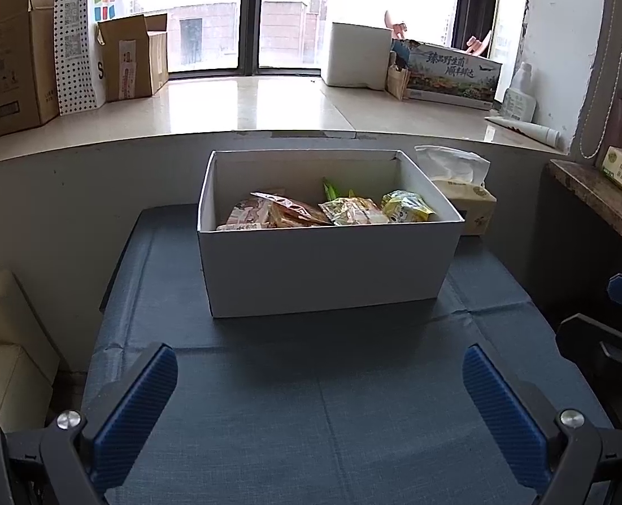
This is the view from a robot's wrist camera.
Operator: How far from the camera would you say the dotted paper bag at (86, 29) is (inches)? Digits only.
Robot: 20.9
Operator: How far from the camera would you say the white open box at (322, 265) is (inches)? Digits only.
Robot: 14.3
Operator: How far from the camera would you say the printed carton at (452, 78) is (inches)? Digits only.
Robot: 31.4
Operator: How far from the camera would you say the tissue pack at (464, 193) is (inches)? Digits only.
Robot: 20.2
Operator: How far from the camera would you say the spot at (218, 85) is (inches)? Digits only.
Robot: 31.9
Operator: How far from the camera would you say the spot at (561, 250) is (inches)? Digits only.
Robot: 33.2
